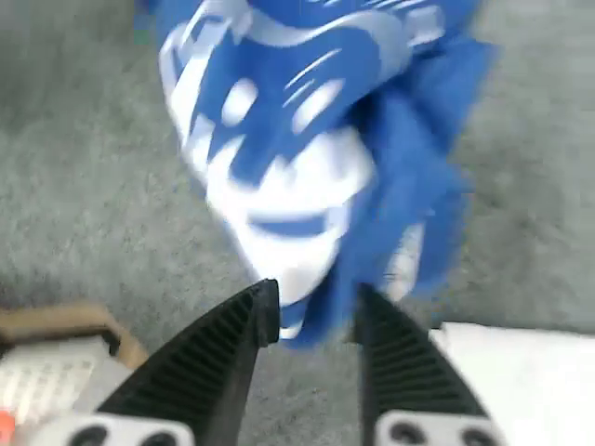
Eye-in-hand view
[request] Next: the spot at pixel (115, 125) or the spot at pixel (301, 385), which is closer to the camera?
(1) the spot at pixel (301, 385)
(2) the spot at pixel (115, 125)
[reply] (2)
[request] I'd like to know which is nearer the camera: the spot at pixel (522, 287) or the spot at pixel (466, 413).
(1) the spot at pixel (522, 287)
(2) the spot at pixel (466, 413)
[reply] (2)
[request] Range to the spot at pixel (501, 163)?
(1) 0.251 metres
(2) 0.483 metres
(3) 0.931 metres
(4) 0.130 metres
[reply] (1)
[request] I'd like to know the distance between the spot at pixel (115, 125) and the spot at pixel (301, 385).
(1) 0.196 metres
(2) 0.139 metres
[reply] (1)
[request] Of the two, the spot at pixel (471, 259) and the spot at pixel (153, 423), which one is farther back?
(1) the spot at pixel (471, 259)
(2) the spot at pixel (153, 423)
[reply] (1)
